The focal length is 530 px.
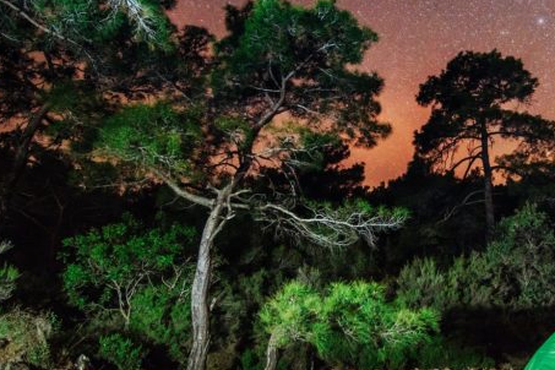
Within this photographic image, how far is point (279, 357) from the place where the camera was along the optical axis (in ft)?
35.3

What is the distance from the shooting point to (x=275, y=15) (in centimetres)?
805

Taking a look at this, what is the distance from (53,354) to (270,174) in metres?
4.08

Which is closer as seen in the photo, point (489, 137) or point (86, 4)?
point (86, 4)

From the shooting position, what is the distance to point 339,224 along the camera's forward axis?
8978 mm

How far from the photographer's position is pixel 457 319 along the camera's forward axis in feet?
42.6

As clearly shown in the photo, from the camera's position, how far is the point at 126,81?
38.9 ft

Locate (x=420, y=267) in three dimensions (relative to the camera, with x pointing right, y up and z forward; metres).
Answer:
(3.95, -2.19, 14.39)

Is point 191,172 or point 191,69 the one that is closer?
point 191,172

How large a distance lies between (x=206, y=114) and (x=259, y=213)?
1989 millimetres

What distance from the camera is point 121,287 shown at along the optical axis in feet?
40.3

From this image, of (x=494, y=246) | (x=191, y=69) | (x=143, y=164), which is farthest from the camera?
(x=494, y=246)

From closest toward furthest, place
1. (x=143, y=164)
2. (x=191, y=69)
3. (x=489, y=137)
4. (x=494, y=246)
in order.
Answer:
(x=143, y=164) → (x=191, y=69) → (x=494, y=246) → (x=489, y=137)

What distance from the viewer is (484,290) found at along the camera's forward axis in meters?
13.7

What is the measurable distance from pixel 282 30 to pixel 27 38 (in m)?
6.95

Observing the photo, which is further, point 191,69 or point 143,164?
point 191,69

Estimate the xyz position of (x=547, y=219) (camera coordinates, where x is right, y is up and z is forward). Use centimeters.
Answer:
(834, -108, 1561)

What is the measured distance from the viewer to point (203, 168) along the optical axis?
9503mm

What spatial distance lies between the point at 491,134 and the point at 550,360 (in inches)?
543

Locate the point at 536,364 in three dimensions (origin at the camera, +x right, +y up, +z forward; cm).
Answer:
(273, -186, 551)

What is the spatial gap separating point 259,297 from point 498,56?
11.8 meters

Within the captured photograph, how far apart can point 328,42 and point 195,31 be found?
5.26 meters

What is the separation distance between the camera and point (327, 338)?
8.35 meters
